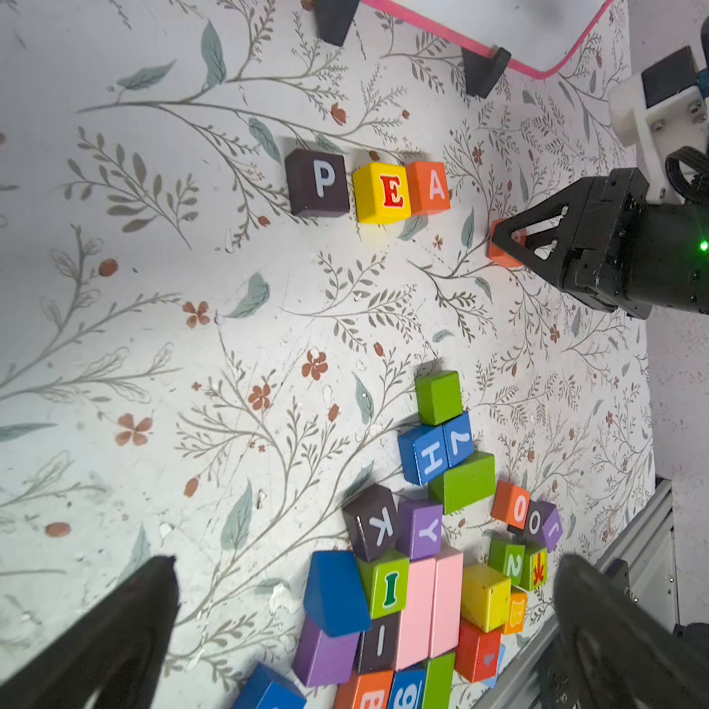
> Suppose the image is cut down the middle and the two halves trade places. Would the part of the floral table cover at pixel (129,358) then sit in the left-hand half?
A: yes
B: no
B
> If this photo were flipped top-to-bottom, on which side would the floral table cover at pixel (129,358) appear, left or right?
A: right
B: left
B
